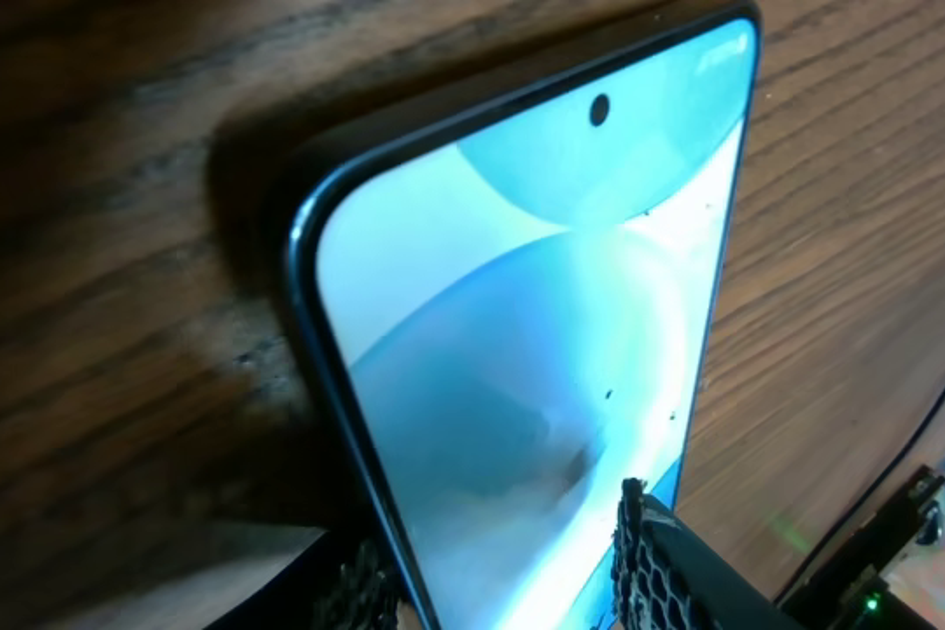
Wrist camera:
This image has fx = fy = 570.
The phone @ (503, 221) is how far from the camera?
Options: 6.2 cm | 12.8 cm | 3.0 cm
6.2 cm
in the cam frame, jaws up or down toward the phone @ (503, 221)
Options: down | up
up
